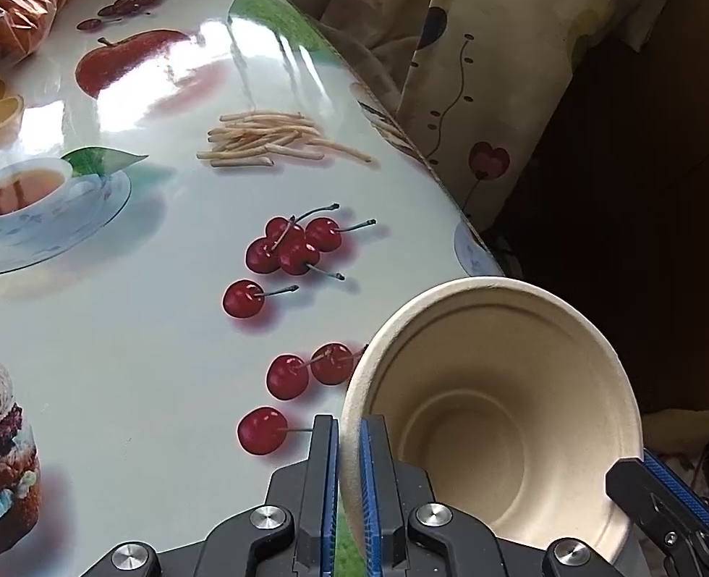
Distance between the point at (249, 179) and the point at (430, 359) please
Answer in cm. I get 12.7 centimeters.
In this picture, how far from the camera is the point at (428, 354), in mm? Depth: 173 millimeters.
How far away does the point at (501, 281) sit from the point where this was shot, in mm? 170 millimeters or so.
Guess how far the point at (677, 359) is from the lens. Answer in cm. 68.7 centimeters.
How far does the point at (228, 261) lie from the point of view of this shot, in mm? 196 millimeters, roughly.
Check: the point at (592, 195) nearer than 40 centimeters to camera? no
